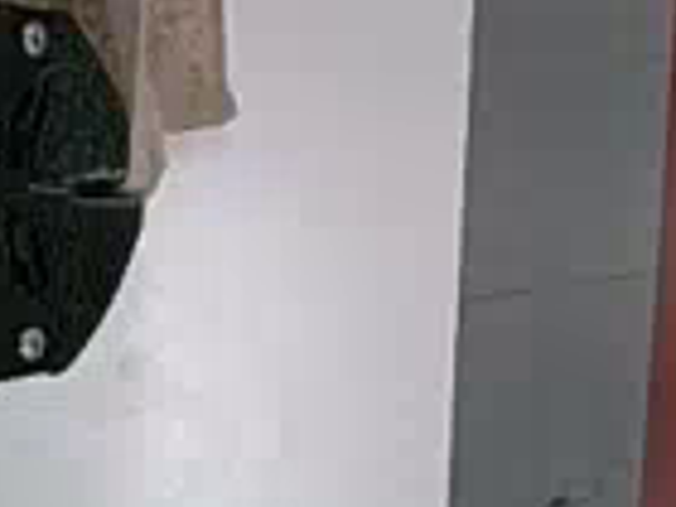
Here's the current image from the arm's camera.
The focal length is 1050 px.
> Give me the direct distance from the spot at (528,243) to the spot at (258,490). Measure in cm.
Roughly 143.1 cm
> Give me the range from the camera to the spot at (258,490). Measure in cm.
Roughly 40.5 cm
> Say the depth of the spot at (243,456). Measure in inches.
Roughly 15.7 in
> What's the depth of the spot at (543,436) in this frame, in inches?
Roughly 74.4 in
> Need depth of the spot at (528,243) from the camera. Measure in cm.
Roughly 178.6 cm
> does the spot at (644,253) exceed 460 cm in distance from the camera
Nope
